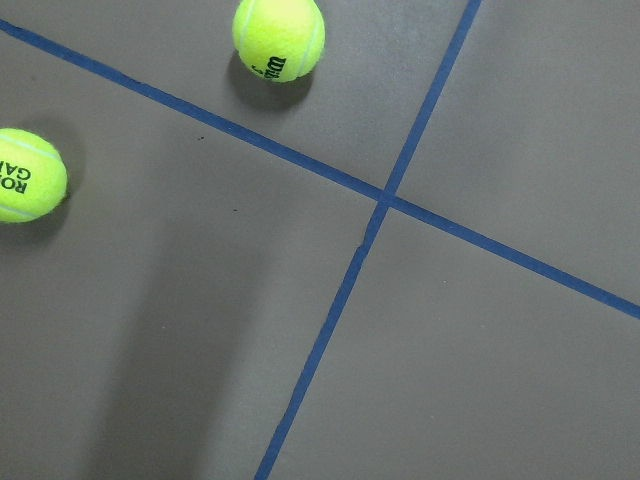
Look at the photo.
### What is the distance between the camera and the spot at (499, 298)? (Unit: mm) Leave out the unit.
385

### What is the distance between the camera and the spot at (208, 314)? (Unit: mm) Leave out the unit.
379

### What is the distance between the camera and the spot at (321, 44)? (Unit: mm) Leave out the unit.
341

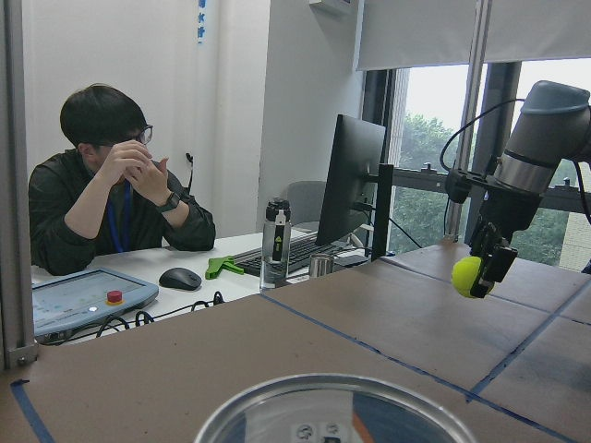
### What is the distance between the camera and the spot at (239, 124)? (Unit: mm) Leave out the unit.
2498

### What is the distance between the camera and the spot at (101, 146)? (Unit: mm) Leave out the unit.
1110

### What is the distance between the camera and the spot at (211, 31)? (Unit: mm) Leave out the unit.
2442

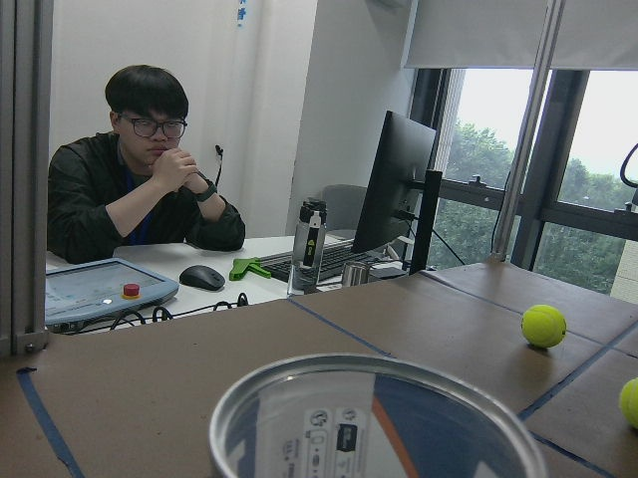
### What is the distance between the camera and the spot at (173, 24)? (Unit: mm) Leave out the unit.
2447

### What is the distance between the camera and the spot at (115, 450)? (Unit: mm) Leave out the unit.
381

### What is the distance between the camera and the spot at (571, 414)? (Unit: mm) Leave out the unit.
551

